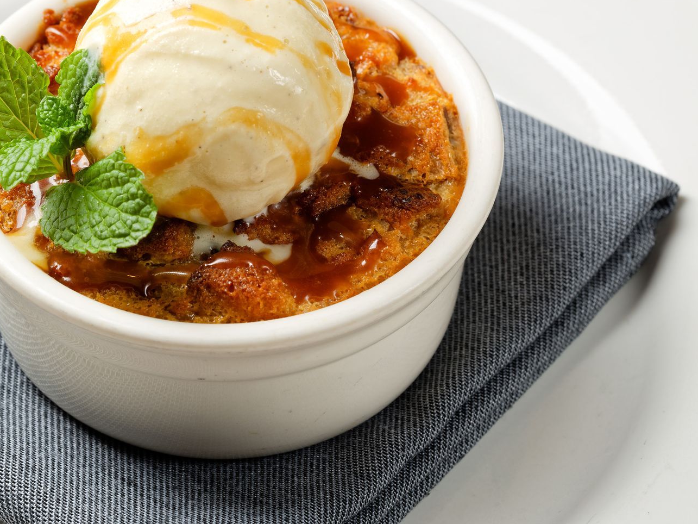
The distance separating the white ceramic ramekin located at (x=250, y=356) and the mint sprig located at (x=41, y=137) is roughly 59 mm.
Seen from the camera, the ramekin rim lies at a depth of 267 mm.
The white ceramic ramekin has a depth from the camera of 269 mm.
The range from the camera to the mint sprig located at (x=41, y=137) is 288 mm.
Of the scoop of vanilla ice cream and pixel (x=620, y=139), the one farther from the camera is pixel (x=620, y=139).
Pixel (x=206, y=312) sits 277 mm from the camera.
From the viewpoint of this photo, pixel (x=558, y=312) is 317 mm away.
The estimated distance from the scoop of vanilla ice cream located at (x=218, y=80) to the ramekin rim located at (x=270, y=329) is 46 mm.
